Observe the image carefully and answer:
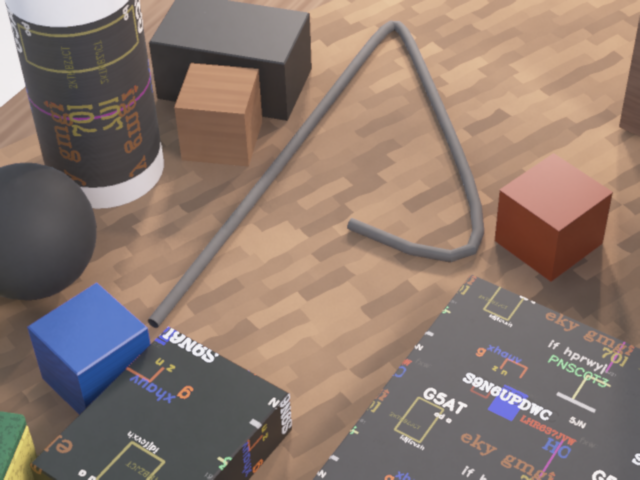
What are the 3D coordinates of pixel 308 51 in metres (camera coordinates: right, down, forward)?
(-0.007, -0.109, 0.741)

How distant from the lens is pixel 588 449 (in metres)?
0.542

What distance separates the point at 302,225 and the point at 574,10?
9.70 inches

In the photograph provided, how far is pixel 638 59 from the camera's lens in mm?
674

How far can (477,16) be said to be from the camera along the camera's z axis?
790mm

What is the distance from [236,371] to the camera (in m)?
0.566

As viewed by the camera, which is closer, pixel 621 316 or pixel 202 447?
pixel 202 447

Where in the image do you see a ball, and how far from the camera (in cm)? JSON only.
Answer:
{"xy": [42, 231], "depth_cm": 59.3}

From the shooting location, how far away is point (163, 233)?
26.24 inches

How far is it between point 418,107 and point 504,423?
0.237 meters

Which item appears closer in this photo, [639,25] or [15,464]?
[15,464]

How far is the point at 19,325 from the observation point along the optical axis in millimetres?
625

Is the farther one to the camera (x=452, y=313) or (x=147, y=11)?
(x=147, y=11)

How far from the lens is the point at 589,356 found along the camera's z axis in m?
0.577

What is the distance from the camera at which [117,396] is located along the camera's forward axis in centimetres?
55.8

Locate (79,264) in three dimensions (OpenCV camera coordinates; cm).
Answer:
(-11.4, 1.2, 61.2)

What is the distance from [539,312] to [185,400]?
0.168m

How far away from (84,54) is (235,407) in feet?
0.608
